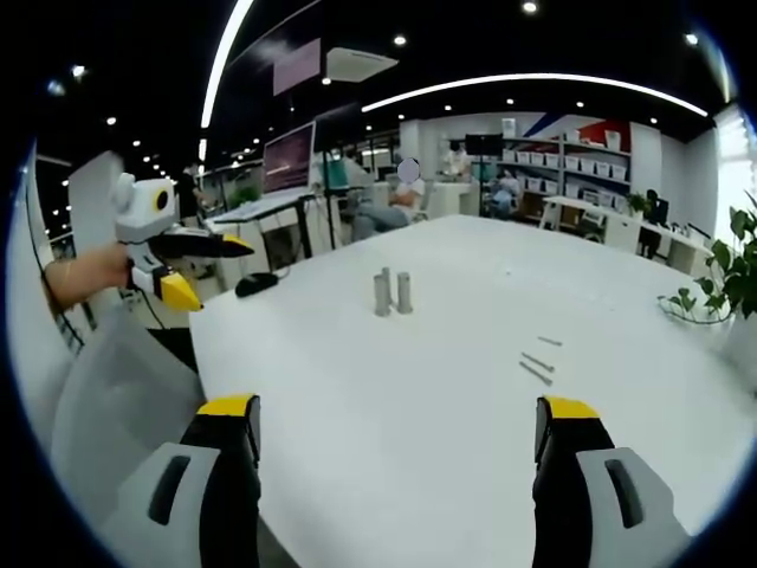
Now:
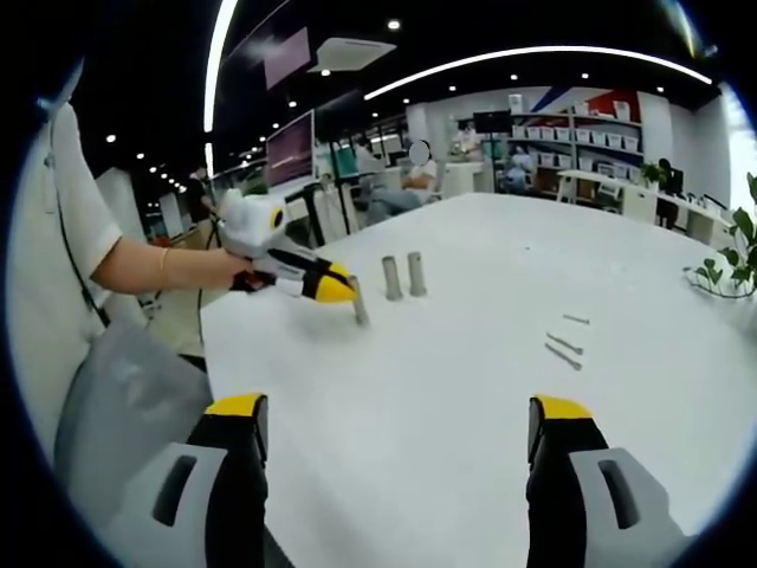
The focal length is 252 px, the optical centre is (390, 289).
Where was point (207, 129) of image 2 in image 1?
[204, 125]
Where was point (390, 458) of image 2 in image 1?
[381, 458]
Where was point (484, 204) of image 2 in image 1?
[470, 226]
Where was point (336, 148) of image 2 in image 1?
[328, 159]
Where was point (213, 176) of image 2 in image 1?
[203, 173]
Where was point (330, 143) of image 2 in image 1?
[323, 153]
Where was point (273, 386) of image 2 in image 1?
[266, 388]
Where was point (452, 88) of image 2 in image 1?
[448, 107]
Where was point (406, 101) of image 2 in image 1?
[401, 116]
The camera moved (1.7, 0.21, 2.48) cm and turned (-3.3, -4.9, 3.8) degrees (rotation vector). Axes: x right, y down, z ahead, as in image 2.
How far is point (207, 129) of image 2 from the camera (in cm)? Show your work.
Match in image 1: (204, 125)
Lens distortion: too large to triangulate
Estimated depth ~ 309.6 cm
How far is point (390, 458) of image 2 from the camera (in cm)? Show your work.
Match in image 1: (381, 458)
Lens distortion: too large to triangulate
Estimated depth ~ 16.7 cm
